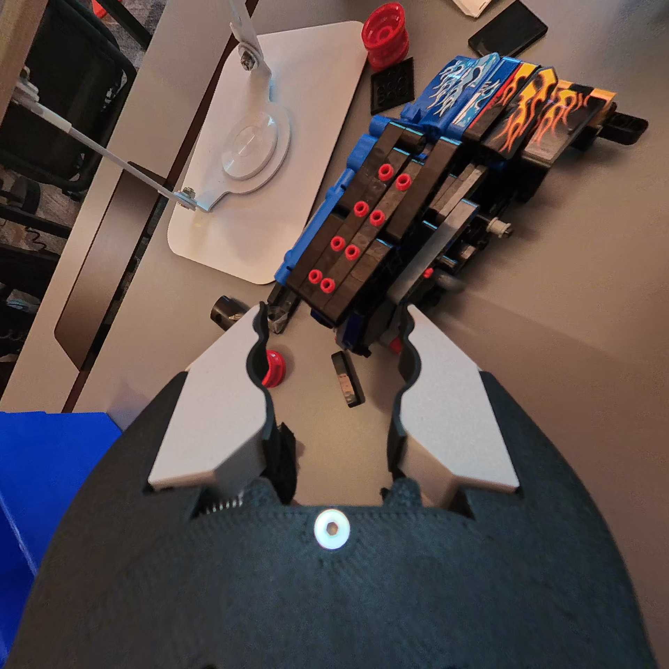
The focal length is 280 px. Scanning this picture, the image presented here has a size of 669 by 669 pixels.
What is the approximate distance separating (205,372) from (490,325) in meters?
0.156

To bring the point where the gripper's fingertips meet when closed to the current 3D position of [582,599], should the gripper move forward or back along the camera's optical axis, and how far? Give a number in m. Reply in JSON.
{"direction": "back", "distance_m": 0.107}

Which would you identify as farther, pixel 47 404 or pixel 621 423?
pixel 47 404

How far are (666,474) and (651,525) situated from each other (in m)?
0.025

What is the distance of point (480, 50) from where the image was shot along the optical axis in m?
0.185

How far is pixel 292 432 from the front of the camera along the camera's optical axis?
0.214 metres

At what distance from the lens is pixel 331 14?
0.244 m

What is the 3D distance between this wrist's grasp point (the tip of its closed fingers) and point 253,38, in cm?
25.1

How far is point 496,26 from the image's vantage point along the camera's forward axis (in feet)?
0.597

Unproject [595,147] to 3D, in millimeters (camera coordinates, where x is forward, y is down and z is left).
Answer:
(155, -103, -144)

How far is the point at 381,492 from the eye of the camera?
18.0 cm

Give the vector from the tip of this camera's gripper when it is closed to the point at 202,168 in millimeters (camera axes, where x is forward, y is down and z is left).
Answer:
(135, -154, 135)

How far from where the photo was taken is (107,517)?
5.4cm

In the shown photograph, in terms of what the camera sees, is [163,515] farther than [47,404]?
No

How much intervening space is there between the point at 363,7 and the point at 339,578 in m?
0.360

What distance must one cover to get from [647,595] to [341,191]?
22.9 cm

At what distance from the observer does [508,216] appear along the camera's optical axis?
0.554 ft

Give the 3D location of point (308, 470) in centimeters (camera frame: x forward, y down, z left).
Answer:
(20.6, 10.0, 1.9)

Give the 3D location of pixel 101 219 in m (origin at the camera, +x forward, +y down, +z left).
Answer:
(0.369, -0.151, 0.307)

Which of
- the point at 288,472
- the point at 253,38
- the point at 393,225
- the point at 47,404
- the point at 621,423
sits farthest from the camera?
the point at 47,404

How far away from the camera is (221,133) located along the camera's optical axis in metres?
0.280

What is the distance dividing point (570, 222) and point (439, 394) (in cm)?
14.9

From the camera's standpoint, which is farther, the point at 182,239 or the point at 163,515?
the point at 182,239

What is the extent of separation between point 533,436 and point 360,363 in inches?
5.21

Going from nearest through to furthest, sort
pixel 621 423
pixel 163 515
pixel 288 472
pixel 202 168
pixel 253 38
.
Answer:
1. pixel 163 515
2. pixel 621 423
3. pixel 288 472
4. pixel 253 38
5. pixel 202 168

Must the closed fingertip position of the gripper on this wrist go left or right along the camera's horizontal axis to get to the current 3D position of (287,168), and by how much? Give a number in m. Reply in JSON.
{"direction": "left", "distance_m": 0.041}

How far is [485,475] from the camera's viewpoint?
6.1cm
